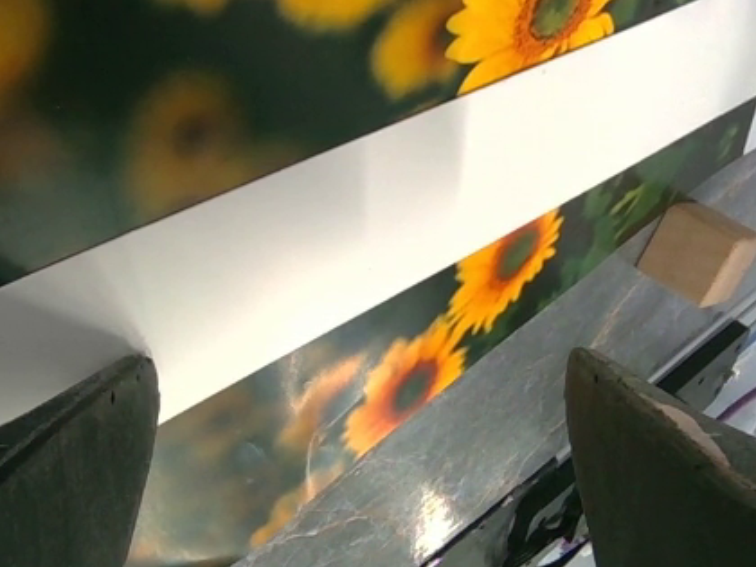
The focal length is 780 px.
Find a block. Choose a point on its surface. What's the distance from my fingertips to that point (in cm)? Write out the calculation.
Where the fingertips would meet: pixel (355, 370), depth ≈ 14.9 cm
Block: pixel (704, 247), depth ≈ 28.6 cm
Ahead = object depth - fingertip depth = 28.6 - 14.9 = 13.7 cm
Right of the fingertips ≈ 12.7 cm
Down from the fingertips ≈ -2.8 cm
Distance = √(ahead² + right² + down²) = √(13.7² + 12.7² + (-2.8)²) = 18.9 cm
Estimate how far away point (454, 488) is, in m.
0.30
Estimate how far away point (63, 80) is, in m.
0.11
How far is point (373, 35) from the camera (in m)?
0.14
